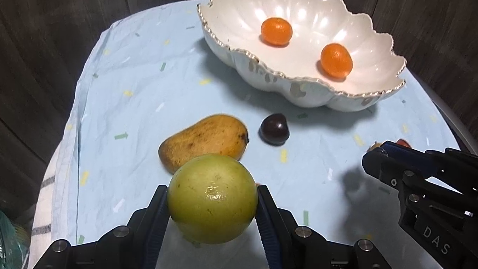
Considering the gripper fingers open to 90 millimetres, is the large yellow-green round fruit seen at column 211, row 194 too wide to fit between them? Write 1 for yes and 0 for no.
0

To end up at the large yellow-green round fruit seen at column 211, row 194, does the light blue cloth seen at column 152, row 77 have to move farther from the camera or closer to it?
closer

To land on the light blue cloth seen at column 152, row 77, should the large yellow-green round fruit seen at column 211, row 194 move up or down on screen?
up

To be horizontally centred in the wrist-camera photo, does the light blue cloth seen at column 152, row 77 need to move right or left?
right

